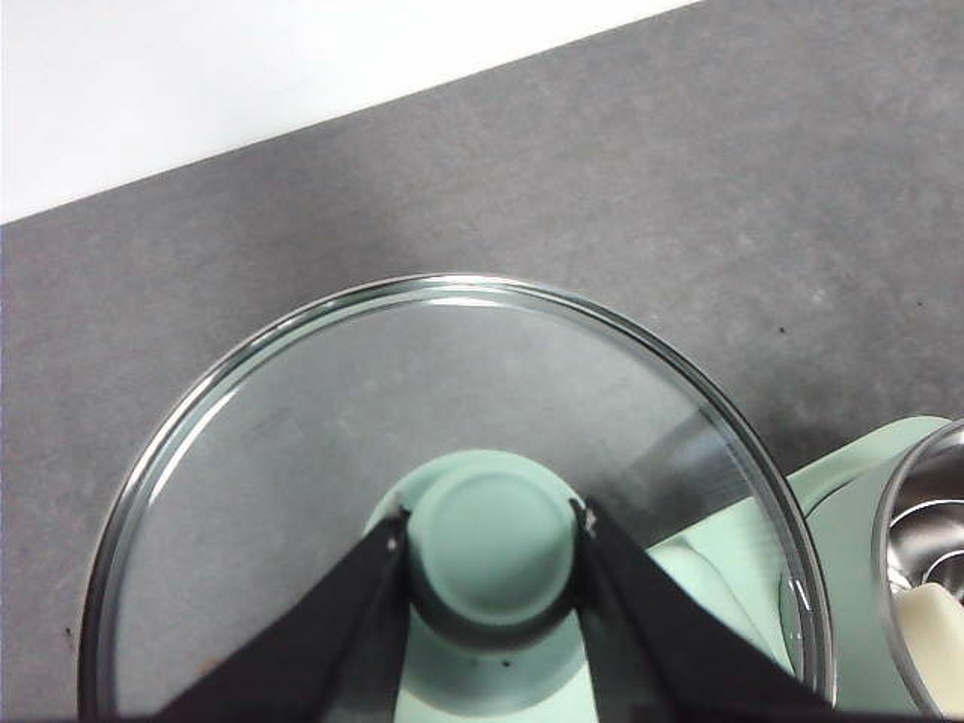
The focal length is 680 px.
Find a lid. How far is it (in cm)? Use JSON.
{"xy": [268, 527], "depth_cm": 35.1}
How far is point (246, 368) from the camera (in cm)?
16.3
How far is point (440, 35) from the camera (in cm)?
49.3
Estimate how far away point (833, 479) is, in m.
0.379
